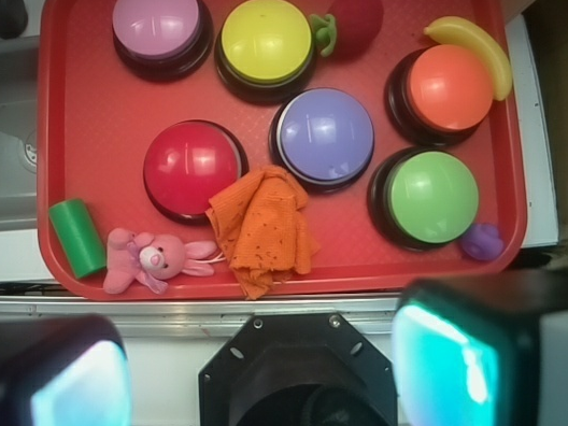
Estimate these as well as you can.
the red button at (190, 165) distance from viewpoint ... 26.8 cm.
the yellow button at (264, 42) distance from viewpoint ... 27.2 cm.
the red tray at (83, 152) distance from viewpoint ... 29.3 cm.
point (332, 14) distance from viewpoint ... 27.2 cm.
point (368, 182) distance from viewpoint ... 30.5 cm.
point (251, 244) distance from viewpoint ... 26.2 cm.
